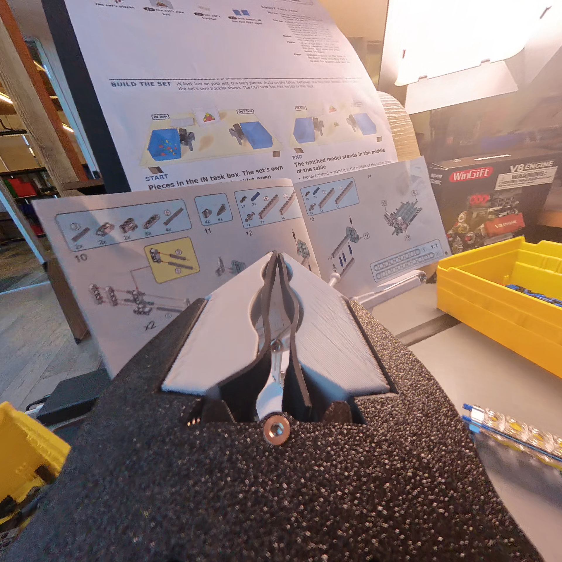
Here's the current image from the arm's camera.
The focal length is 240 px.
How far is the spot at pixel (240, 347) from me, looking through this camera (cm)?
7.6 centimeters.
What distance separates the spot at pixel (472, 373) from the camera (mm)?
333 millimeters.
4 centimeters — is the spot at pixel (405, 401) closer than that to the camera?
No.
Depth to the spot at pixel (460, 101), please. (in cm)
43.6 centimeters.
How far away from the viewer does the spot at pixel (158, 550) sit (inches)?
1.5 inches.
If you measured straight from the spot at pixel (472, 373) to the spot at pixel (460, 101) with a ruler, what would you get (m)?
0.478 meters.
